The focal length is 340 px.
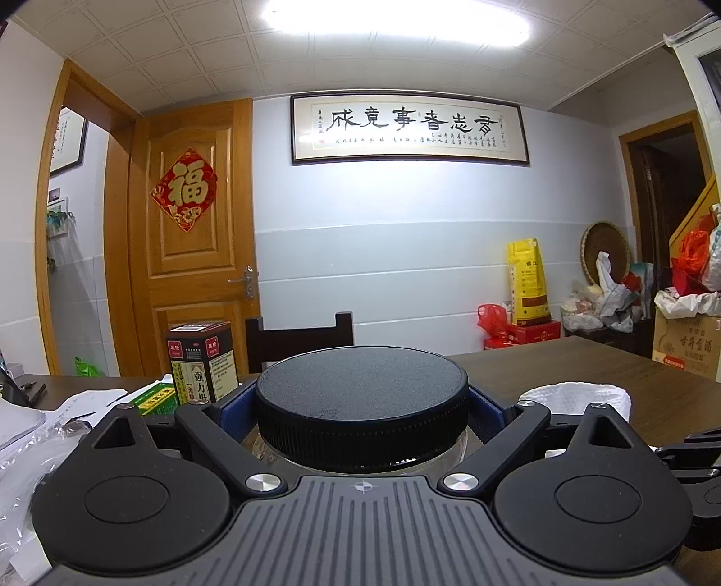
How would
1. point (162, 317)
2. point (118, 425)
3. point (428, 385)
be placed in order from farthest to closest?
point (162, 317) → point (428, 385) → point (118, 425)

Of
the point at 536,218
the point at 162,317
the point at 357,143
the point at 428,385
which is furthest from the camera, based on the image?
the point at 536,218

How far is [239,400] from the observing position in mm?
116

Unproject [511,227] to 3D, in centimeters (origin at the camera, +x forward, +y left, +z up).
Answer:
(210.2, -101.6, 51.4)

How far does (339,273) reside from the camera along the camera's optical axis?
2014 millimetres

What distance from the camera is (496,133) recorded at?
202.6 centimetres

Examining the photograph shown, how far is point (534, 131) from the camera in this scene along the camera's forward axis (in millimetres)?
2059

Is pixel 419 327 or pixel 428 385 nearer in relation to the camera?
pixel 428 385

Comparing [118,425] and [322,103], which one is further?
[322,103]

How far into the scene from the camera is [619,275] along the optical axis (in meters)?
2.161

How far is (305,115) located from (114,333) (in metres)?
1.888

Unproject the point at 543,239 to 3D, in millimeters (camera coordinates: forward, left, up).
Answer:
(2135, -1299, 456)

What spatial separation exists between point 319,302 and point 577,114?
8.611 feet

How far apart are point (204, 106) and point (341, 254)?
4.295 ft

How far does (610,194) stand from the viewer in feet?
7.122

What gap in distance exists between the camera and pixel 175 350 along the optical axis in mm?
373

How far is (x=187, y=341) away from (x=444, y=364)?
339 millimetres

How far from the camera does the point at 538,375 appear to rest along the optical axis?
54.4cm

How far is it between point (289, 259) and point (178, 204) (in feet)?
2.535

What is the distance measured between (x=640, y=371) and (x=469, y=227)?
1.738m

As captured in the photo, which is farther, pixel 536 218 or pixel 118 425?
pixel 536 218

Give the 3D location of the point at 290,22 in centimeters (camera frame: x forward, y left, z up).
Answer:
(112.8, 33.3, 130.3)

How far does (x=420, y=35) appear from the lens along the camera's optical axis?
1305mm
